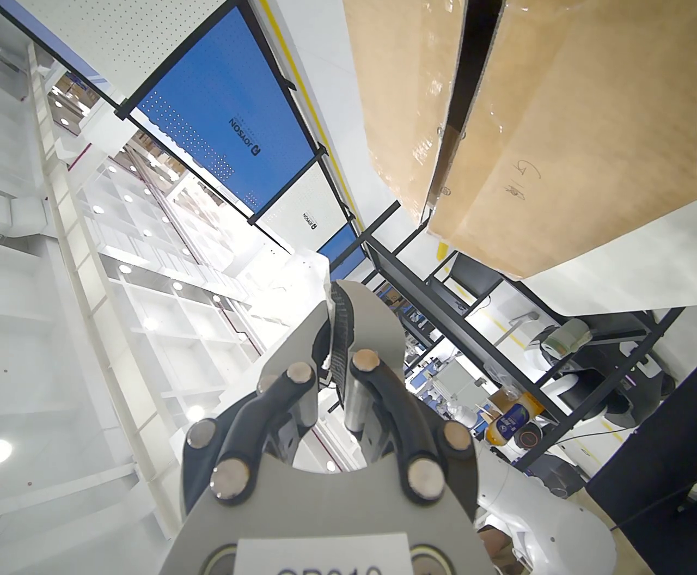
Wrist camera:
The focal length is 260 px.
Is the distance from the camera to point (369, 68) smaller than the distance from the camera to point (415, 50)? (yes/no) no
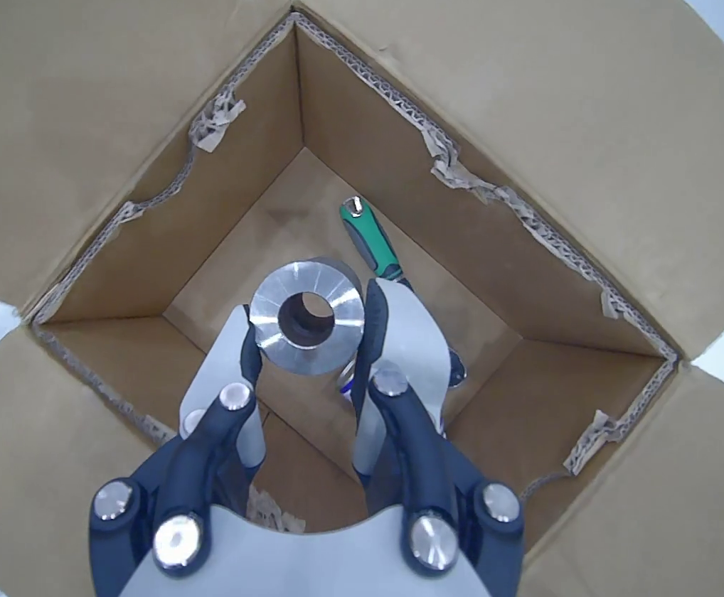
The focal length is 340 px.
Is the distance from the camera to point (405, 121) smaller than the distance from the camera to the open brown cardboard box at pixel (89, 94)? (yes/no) no
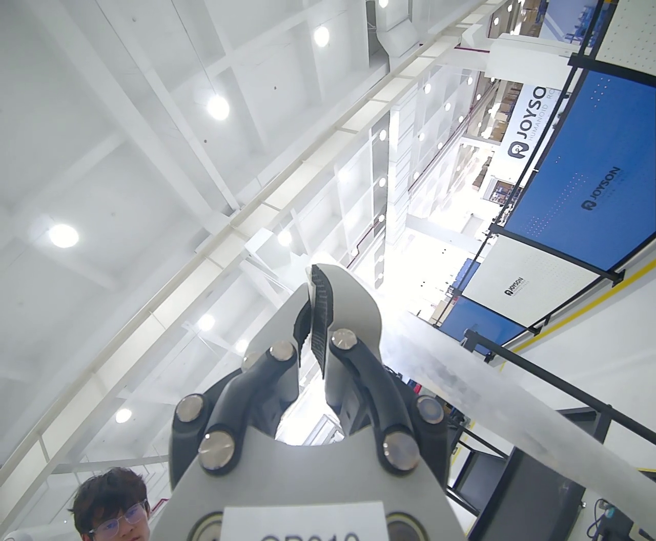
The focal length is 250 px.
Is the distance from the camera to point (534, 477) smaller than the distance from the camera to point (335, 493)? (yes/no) no
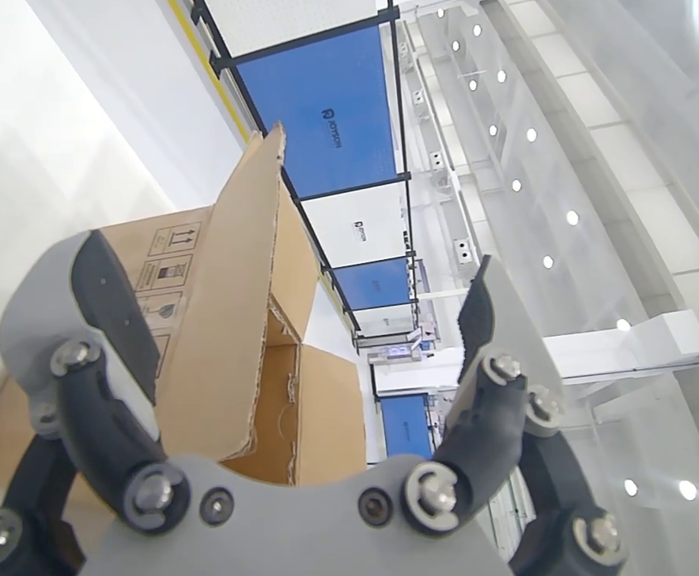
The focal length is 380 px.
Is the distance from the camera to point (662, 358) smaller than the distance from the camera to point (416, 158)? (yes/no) yes
